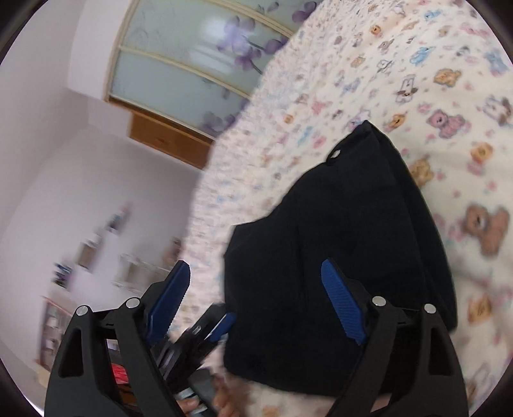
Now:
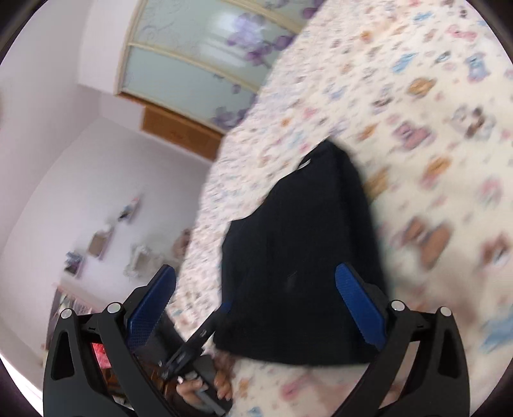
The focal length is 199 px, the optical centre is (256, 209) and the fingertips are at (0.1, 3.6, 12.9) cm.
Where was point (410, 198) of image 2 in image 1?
[461, 186]
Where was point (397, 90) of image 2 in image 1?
[422, 80]
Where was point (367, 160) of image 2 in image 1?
[402, 149]
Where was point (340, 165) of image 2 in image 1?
[385, 150]
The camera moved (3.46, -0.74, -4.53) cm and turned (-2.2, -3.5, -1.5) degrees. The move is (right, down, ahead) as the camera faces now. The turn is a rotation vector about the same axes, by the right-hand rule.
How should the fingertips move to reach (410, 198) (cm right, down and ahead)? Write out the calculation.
In image 1: (461, 186)
Lens distortion: too large to triangulate
Depth by eye ~ 12.0 cm
Right of the camera ~ 12.0 cm
Down from the camera ~ -0.8 cm
Offset = (right, down, depth) - fingertips = (12.0, -0.8, 12.0) - (0.1, 3.6, 12.9) = (11.9, -4.4, -0.9) cm
Would closing now pinch that exact spot? no
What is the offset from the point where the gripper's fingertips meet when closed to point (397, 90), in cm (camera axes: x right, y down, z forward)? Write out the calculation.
In image 1: (422, 80)
Lens distortion: too large to triangulate
Depth by eye ~ 15.4 cm
Right of the camera ~ 16.2 cm
Down from the camera ~ -13.7 cm
Offset = (right, down, depth) - fingertips = (16.2, -13.7, 15.4) - (0.1, 3.6, 12.9) = (16.1, -17.3, 2.5) cm
Would closing now pinch that exact spot? no
